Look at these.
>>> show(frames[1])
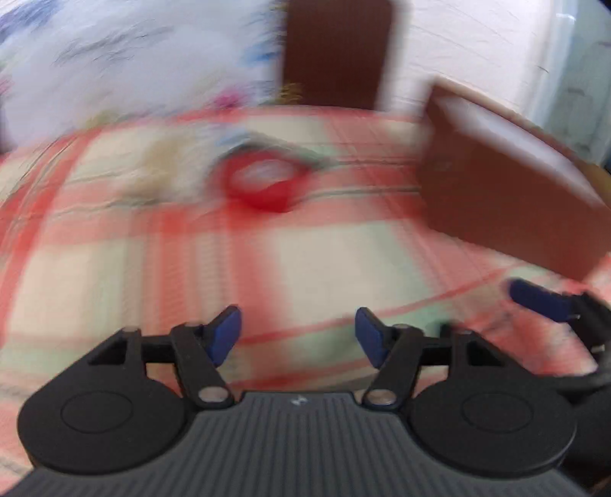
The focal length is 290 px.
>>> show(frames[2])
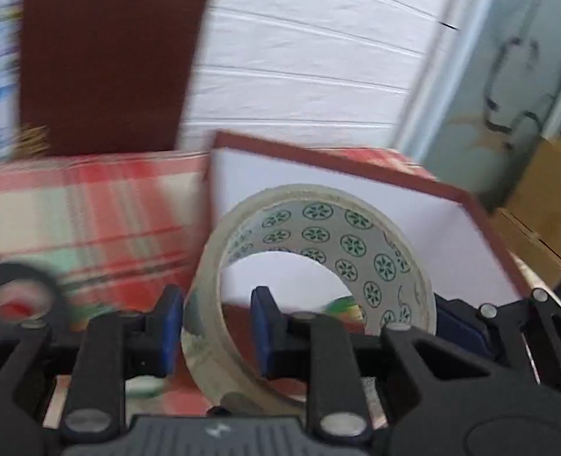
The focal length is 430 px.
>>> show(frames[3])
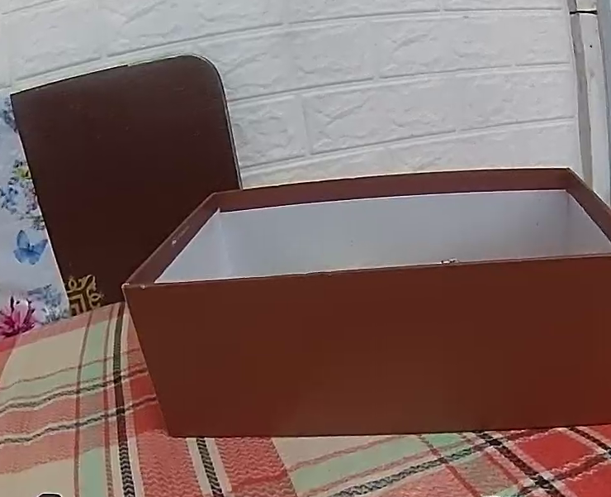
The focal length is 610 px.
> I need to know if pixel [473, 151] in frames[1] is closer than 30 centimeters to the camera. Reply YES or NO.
YES
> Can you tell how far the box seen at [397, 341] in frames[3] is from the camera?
The depth of the box seen at [397, 341] in frames[3] is 30.2 centimeters.
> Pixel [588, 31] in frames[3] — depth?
The distance between the lens and pixel [588, 31] in frames[3] is 71.7 centimeters.
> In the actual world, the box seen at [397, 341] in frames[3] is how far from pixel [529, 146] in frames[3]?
A straight line from the box seen at [397, 341] in frames[3] to pixel [529, 146] in frames[3] would be 53.7 centimeters long.
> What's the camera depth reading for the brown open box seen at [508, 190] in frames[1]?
The brown open box seen at [508, 190] in frames[1] has a depth from the camera of 17.4 centimeters.
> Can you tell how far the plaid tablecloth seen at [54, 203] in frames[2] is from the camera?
Measured from the camera, the plaid tablecloth seen at [54, 203] in frames[2] is 34.9 centimeters away.
